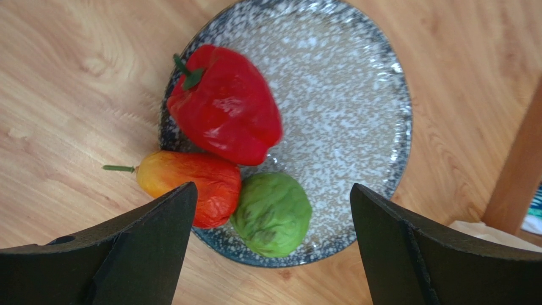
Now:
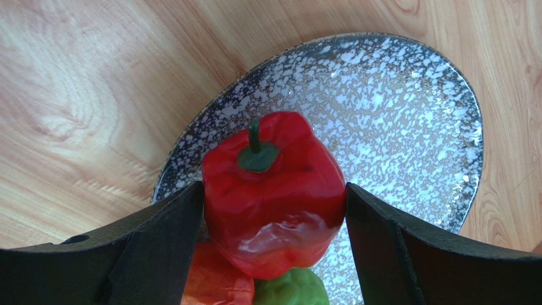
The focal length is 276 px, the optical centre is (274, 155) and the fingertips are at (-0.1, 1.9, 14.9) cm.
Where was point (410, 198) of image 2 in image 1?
[362, 124]
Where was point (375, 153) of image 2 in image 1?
[322, 83]
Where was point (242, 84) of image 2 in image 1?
[213, 23]
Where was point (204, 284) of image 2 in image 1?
[201, 170]
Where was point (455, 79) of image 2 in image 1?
[363, 19]
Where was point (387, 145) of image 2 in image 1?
[330, 76]
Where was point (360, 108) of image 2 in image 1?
[301, 47]
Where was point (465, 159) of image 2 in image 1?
[394, 86]
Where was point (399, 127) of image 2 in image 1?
[335, 62]
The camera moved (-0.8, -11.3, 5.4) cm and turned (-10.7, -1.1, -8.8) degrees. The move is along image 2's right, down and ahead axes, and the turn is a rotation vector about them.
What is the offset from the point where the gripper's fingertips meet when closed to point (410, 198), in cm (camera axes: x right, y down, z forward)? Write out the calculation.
Same point in image 1: (362, 124)
Lens distortion: small
With the camera's turn undone = (362, 124) rotated by (10.7, 1.1, 8.8) degrees = (379, 85)
Parallax in y = 85 - 198 = -113 px
Pixels from centre = 85 - 155 = -70 px
Depth = (focal length · move down - pixels from centre · move ahead) / parallax = (276 · (-11.3) - (-70) · 5.4) / (-113) = (-3118.8 - (-378)) / (-113) = -2740.8 / (-113) = 24.3 cm
Right of the camera ≈ 12.1 cm
Down from the camera ≈ 3.8 cm
From the fingertips = (right, down, depth) - fingertips = (12.1, 3.8, 24.3) - (-0.1, 1.9, 14.9) = (12.2, 1.9, 9.4) cm
Between the fingers? no
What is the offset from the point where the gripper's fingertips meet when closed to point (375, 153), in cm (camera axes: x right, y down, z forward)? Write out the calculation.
Same point in image 1: (322, 83)
Lens distortion: small
With the camera's turn undone = (322, 83) rotated by (10.7, 1.1, 8.8) degrees = (346, 34)
Parallax in y = 34 - 153 = -119 px
Pixels from centre = 34 - 155 = -121 px
Depth = (focal length · move down - pixels from centre · move ahead) / parallax = (276 · (-11.3) - (-121) · 5.4) / (-119) = (-3118.8 - (-653.4)) / (-119) = -2465.4 / (-119) = 20.7 cm
Right of the camera = (x - centre x) · depth / focal length = (375 - 274) · 20.7 / 276 = 7.6 cm
Down from the camera = (y - centre y) · depth / focal length = (153 - 155) · 20.7 / 276 = -0.1 cm
From the fingertips = (right, down, depth) - fingertips = (7.6, -0.1, 20.7) - (-0.1, 1.9, 14.9) = (7.7, -2.0, 5.8) cm
Between the fingers? no
